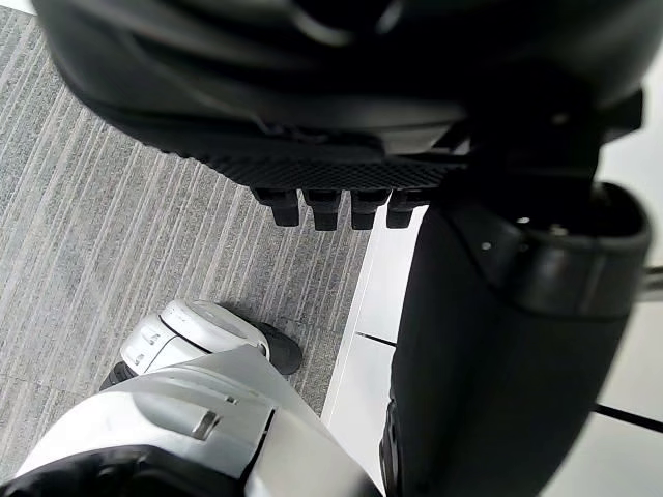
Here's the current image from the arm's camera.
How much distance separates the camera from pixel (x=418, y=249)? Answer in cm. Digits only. 6.9
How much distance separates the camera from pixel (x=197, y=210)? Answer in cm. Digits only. 58.5
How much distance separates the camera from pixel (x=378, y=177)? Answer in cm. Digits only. 7.0
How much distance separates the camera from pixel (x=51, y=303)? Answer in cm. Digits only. 53.0
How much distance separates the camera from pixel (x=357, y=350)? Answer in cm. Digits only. 49.9
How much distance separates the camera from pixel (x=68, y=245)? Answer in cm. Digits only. 54.1
